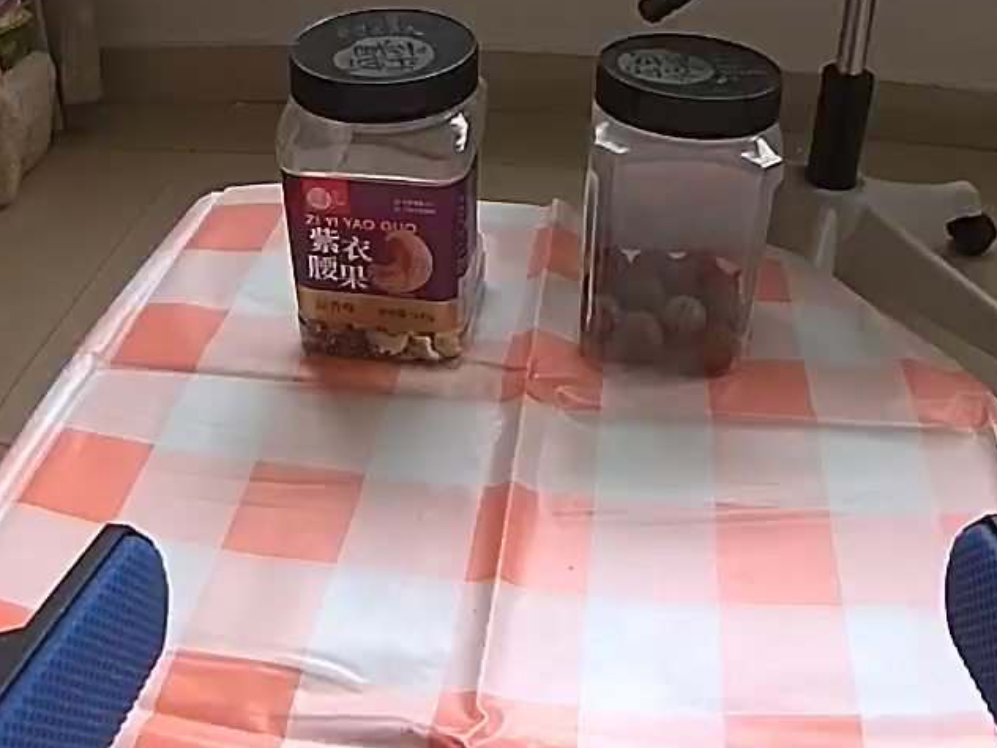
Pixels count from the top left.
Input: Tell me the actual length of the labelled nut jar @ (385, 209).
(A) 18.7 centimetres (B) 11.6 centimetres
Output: (A) 18.7 centimetres
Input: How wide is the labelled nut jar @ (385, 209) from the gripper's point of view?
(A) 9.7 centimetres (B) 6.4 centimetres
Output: (A) 9.7 centimetres
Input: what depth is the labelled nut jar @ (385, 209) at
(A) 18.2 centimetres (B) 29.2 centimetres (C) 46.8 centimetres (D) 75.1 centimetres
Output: (C) 46.8 centimetres
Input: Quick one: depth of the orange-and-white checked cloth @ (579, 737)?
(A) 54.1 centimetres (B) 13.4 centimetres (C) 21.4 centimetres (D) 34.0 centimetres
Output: (D) 34.0 centimetres
